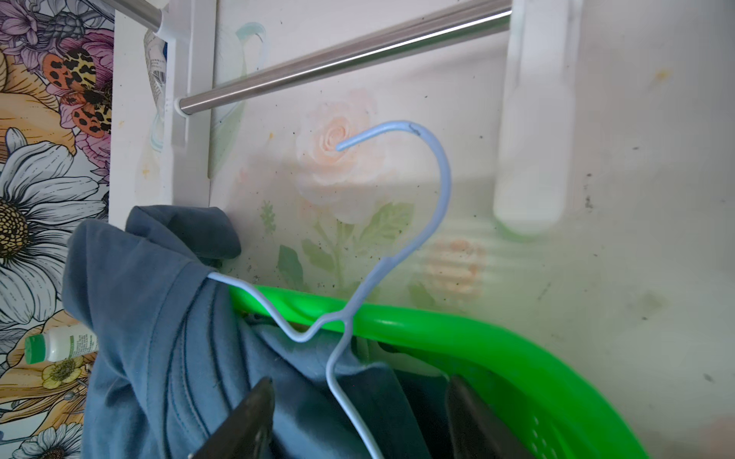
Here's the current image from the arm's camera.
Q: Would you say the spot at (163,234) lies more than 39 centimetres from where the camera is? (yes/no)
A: No
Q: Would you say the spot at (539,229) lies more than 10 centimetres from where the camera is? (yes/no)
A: Yes
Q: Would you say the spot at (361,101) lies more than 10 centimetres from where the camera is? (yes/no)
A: Yes
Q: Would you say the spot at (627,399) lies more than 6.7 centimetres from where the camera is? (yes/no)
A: Yes
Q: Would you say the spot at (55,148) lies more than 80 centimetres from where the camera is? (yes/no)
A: No
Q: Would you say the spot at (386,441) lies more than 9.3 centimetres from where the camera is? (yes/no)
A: Yes
